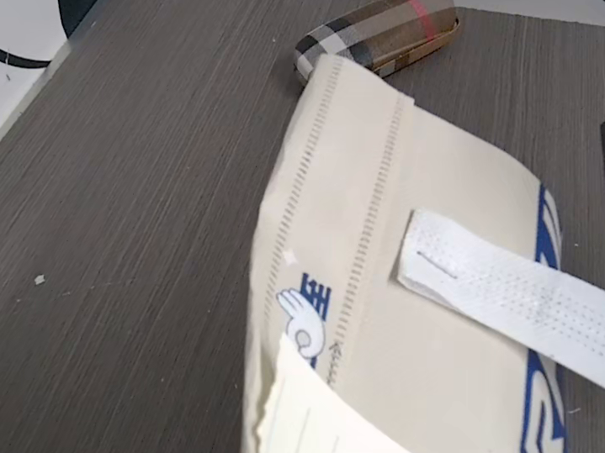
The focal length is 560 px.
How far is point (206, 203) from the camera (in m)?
0.438
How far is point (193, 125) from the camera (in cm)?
49.0
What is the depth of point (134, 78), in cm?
53.0
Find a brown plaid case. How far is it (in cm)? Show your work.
Pixel: (403, 25)
Edges: (361, 7), (391, 72)
Size in pixels = √((391 − 361)² + (72 − 7)²) = 72 px
Actual size ≈ 5.9 cm
Depth = focal length × actual size ÷ size in pixels = 560 × 5.9 ÷ 72 = 45.9 cm
